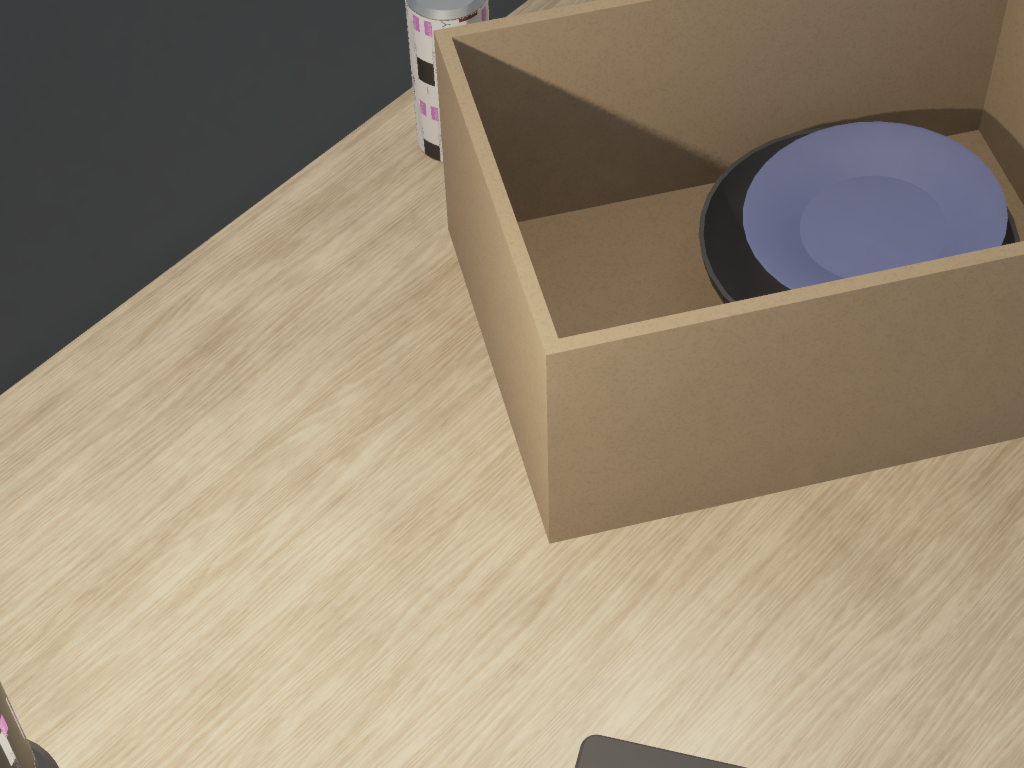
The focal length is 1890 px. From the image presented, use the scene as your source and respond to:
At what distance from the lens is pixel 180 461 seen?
3.733 feet

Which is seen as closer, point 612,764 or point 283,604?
point 612,764

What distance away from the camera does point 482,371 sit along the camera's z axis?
1.176m

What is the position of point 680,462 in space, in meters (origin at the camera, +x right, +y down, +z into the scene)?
(0.095, 0.044, 1.064)

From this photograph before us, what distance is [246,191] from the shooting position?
2.280 m

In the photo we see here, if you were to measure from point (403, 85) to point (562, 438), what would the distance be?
144.1cm

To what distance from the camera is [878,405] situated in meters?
1.070

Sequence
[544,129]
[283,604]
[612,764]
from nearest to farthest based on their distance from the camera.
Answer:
[612,764] < [283,604] < [544,129]

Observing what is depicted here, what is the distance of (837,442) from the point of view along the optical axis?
1.088 m

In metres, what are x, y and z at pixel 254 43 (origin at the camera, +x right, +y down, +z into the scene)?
(-0.333, -0.441, 2.450)

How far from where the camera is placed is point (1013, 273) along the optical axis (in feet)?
3.305

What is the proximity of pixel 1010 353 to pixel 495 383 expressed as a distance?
31.0 centimetres

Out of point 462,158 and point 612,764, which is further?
point 462,158

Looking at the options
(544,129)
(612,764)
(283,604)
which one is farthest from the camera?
(544,129)

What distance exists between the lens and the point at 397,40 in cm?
244.6

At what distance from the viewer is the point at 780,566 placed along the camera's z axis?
1080 mm

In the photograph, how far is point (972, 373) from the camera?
1.069 meters

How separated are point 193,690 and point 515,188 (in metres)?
0.392

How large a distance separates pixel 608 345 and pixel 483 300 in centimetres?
20.0

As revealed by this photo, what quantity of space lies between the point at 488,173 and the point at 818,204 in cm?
26.1

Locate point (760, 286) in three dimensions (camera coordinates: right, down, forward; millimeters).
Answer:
(158, -62, 1202)

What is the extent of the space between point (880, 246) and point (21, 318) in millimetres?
1262

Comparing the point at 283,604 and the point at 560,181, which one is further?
the point at 560,181
